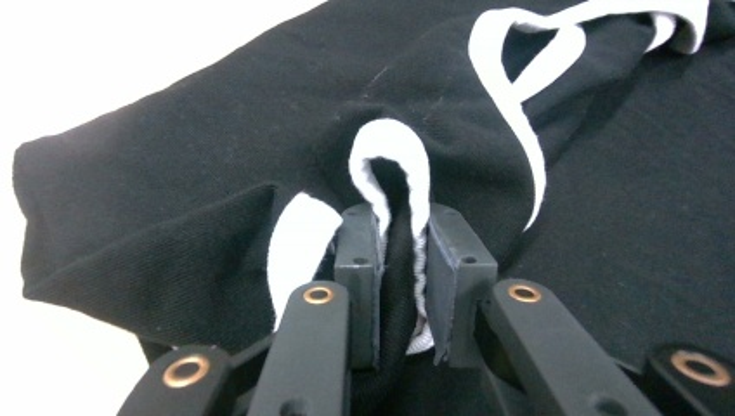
(1) Ranking the surface at [39, 243] and the surface at [713, 58] by distance from the camera, which comes out farther?
Solution: the surface at [713, 58]
(2) How far away from the viewer does the surface at [666, 271] sit?
Solution: 4.2 inches
(3) How far away does the surface at [215, 196] sit from the point where this was shot?
Solution: 4.5 inches
